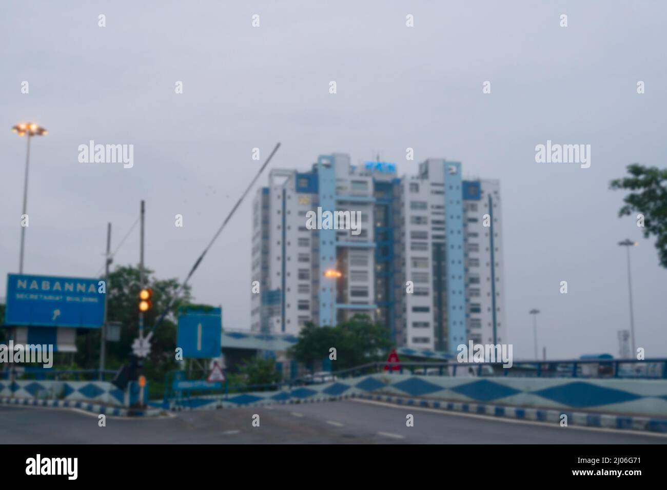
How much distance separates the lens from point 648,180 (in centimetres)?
2581

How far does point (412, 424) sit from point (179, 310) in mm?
11463

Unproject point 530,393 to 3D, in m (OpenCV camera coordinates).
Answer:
(4.71, 3.56, 17.12)

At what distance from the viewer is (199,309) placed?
24.3 m

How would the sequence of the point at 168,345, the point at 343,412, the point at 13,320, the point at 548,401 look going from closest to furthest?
the point at 548,401
the point at 343,412
the point at 13,320
the point at 168,345

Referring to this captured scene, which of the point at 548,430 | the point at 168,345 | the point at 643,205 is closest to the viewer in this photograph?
the point at 548,430

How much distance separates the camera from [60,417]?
19672 millimetres

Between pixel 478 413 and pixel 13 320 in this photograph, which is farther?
pixel 13 320

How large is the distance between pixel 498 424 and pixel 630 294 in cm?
5531

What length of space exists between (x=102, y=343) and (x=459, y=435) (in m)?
28.9

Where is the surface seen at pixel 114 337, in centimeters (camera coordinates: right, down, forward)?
(-1043, 441, 3416)

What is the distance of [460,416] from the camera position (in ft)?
57.8

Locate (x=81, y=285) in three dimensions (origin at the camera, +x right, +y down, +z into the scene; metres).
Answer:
(-12.70, 2.03, 36.16)

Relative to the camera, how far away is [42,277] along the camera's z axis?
35594mm

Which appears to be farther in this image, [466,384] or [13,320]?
[13,320]

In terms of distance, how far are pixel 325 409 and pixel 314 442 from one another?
9.30 m

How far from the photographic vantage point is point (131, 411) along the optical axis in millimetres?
20281

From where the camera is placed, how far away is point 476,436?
12617mm

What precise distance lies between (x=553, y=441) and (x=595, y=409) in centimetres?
377

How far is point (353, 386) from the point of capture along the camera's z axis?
27.5m

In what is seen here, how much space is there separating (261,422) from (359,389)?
35.2 ft

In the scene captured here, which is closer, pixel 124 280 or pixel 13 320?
pixel 13 320

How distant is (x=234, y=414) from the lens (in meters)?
19.5
